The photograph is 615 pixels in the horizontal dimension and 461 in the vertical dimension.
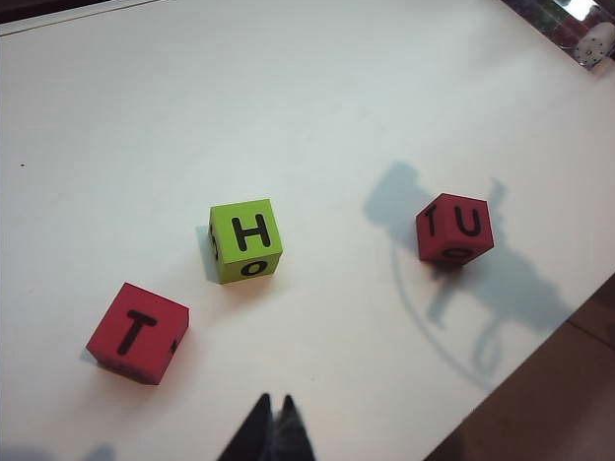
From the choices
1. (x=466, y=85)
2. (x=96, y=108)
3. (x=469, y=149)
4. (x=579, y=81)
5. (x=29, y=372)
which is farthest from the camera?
(x=579, y=81)

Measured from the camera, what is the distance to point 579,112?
24.44 inches

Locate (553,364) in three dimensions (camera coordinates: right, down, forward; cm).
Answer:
(71.0, 38.9, 127.9)

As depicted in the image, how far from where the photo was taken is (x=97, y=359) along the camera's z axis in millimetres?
331

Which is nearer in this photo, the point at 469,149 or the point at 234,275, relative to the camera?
the point at 234,275

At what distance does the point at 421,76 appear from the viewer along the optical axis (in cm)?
57.6

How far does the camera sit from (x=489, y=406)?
118.0 cm

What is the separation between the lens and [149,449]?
1.077ft

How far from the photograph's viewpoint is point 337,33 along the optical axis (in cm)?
57.3

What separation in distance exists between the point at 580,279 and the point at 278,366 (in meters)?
0.353

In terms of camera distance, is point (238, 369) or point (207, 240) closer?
point (238, 369)

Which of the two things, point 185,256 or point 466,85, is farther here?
point 466,85

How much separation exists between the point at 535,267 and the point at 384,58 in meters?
0.314

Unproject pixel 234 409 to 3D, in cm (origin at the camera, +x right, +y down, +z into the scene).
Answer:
(-5.7, 14.0, 35.3)

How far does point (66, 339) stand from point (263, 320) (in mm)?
152

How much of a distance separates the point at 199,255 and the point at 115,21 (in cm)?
29.1

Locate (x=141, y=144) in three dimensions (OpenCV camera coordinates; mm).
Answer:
(-160, -83, 438)

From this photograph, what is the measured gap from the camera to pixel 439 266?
45.5 centimetres

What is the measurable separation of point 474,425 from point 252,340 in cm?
99.4

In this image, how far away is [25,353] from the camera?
13.29 inches

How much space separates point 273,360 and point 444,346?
163mm

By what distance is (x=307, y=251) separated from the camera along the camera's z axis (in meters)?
0.428

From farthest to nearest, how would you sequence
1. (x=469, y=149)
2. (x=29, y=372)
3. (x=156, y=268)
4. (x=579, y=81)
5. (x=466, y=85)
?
(x=579, y=81), (x=466, y=85), (x=469, y=149), (x=156, y=268), (x=29, y=372)
